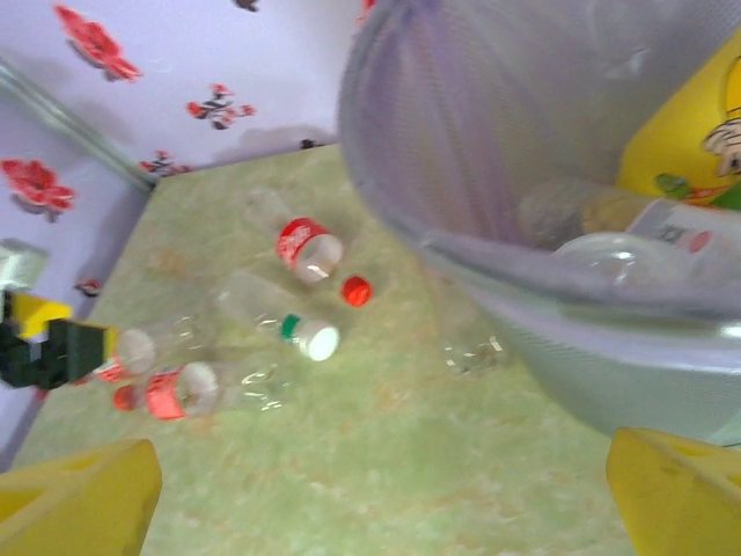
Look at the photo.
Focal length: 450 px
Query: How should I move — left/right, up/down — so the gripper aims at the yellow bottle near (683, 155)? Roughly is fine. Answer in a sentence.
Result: To aim the arm at the yellow bottle near (683, 155), jog it 18 centimetres right and 3 centimetres up.
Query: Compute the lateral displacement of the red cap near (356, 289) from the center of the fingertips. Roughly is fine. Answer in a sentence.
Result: Compared with the fingertips, the red cap near (356, 289) sits off to the side by 2 centimetres left.
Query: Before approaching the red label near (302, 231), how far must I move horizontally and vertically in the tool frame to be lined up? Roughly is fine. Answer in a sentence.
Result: Aligning the claw with the red label near (302, 231) in the tool frame takes 8 centimetres left and 9 centimetres down.
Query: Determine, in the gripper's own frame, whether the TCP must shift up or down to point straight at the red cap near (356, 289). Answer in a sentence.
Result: For pointing at the red cap near (356, 289), the required vertical shift in the tool frame is down.
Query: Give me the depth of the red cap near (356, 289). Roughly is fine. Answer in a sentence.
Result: The red cap near (356, 289) appears at a camera distance of 46 centimetres.
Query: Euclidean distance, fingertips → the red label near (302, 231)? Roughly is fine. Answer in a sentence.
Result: The distance from the fingertips to the red label near (302, 231) is 43 centimetres.
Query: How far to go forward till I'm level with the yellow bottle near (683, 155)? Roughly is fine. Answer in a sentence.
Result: Along the gripper's pointing direction, the yellow bottle near (683, 155) lies ahead of the fingertips by 20 centimetres.
